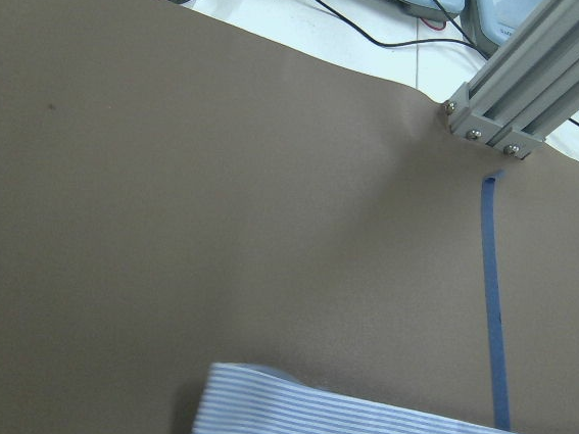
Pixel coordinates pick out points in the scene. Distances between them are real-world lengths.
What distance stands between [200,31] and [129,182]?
13.3cm

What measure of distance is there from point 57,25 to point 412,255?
0.26 metres

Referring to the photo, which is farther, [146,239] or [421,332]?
[421,332]

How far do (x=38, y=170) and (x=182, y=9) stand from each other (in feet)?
0.52

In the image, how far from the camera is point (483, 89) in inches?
12.66

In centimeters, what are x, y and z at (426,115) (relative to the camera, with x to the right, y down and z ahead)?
(10.1, -7.5, 35.5)

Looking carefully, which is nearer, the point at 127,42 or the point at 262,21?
the point at 127,42

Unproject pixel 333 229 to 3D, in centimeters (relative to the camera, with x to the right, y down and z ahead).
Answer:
(2.6, 0.7, 28.0)

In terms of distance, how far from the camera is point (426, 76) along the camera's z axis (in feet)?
1.84

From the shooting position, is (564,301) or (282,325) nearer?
(282,325)

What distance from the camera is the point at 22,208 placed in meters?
0.23

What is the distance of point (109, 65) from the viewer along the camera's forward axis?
0.29 m

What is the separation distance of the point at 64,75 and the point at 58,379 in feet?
0.56

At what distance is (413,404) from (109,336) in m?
0.15

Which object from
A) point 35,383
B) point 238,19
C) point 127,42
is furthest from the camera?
point 238,19

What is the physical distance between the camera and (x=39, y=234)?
223 mm

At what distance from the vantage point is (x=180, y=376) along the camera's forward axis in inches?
8.38

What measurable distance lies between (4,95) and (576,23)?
1.043 ft

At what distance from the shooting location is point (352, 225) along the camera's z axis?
286mm

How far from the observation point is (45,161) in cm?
24.2

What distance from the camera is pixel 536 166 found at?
14.51 inches

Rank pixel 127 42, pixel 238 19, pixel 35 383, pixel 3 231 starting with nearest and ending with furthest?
pixel 35 383
pixel 3 231
pixel 127 42
pixel 238 19

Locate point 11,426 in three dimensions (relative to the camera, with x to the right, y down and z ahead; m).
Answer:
(-0.109, 0.083, 0.183)
